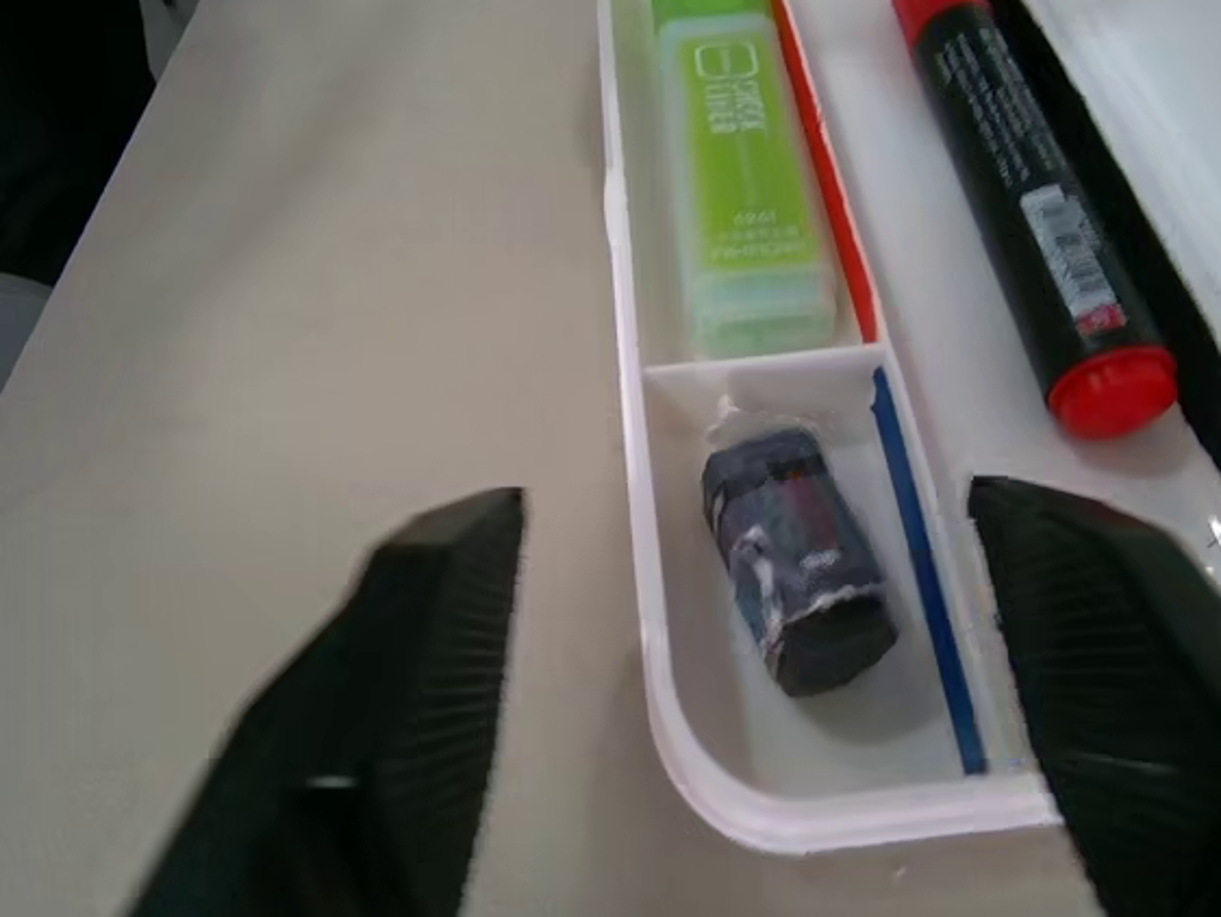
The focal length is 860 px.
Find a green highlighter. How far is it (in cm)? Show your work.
Location: (750, 218)
Opposite edges: (667, 146), (801, 128)
Span in the image = √((801 - 667)² + (146 - 128)²) = 135 px
Actual span ≈ 2.5 cm
Distance from the camera = focal length · actual span / span in the image = 860 · 2.5 / 135 = 15.9 cm
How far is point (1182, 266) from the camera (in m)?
0.138
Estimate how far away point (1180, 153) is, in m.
0.145
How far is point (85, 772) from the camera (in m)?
0.120
